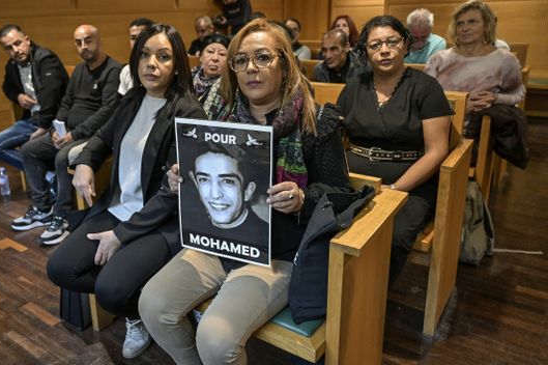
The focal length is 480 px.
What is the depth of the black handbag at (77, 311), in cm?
207.5
